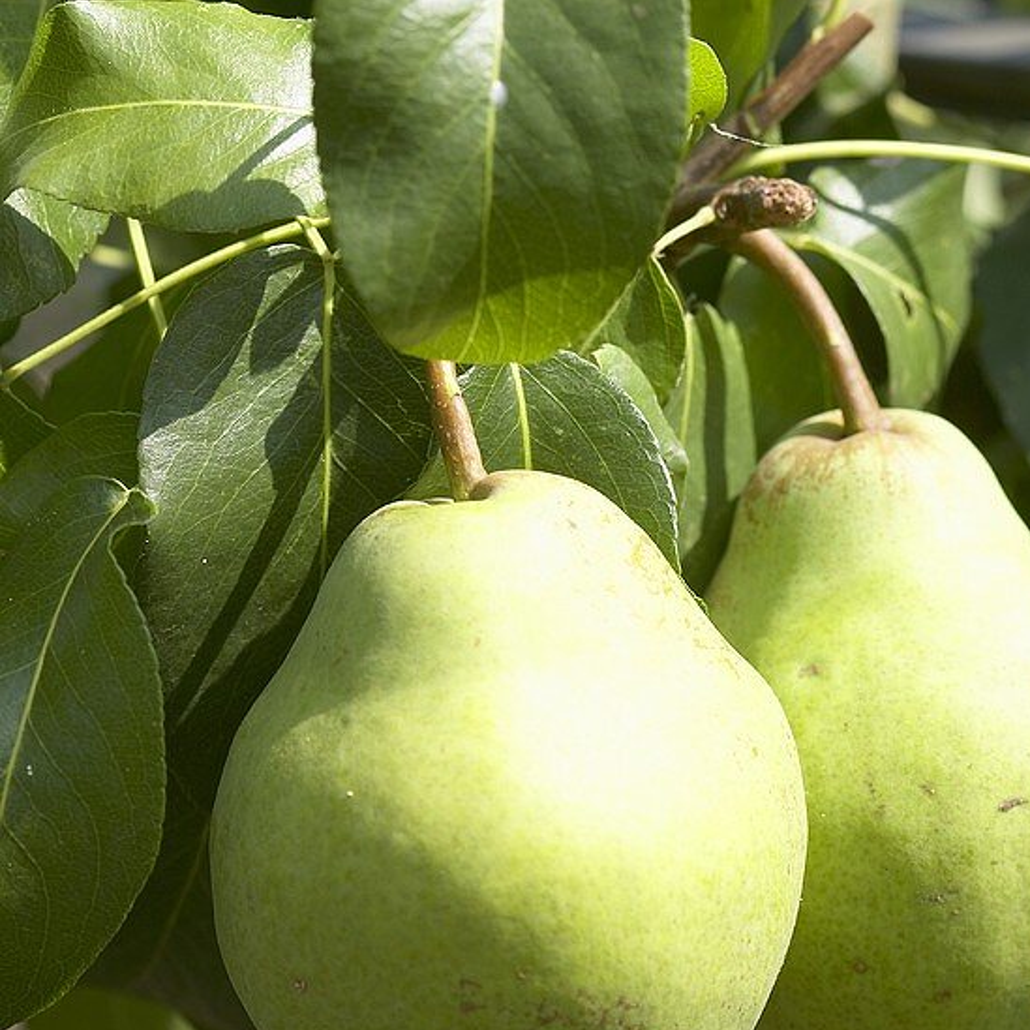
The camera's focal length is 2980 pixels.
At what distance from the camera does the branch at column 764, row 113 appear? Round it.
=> 46 cm.
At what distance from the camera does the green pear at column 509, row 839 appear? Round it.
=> 34 cm.
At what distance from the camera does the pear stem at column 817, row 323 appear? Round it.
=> 43 cm.
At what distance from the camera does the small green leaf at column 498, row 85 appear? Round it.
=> 35 cm.
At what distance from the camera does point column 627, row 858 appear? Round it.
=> 35 cm.
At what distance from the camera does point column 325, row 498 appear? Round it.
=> 40 cm.
